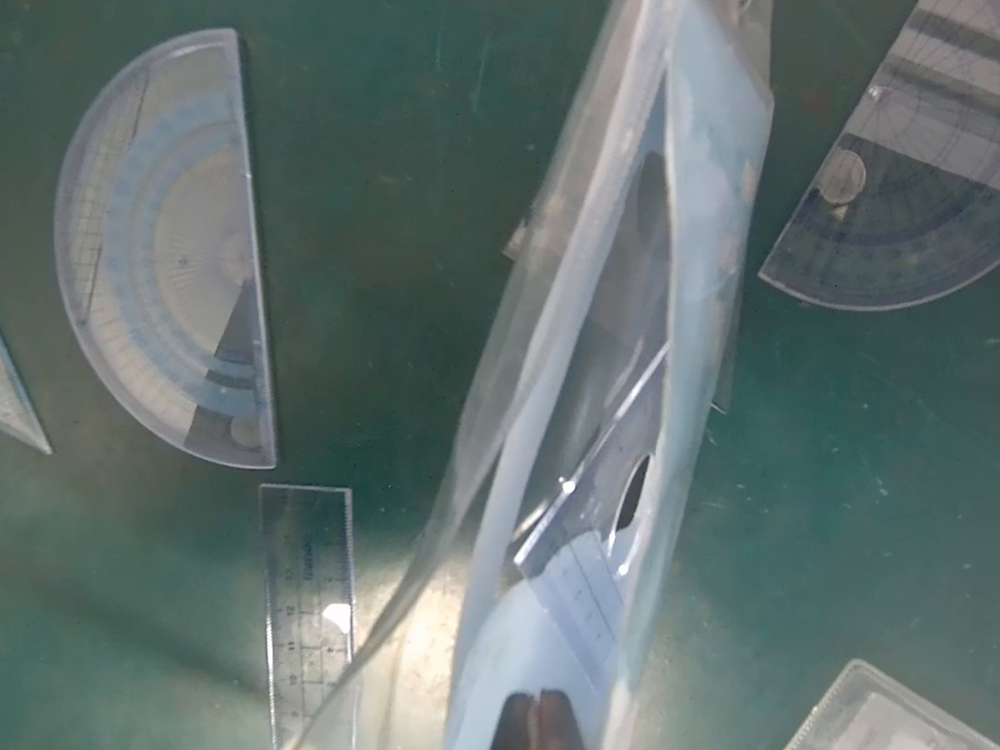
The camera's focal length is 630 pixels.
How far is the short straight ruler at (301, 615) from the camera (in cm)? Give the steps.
True size ≈ 2.6 cm
Edge pixels: (265, 617), (353, 613)
Size in the image = √((353 - 265)² + (617 - 613)²) = 88 px
Distance from the camera = focal length · true size / size in the image = 630 · 2.6 / 88 = 18.6 cm
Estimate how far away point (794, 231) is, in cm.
15.1
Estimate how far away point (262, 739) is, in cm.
18.6
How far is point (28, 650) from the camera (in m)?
0.19
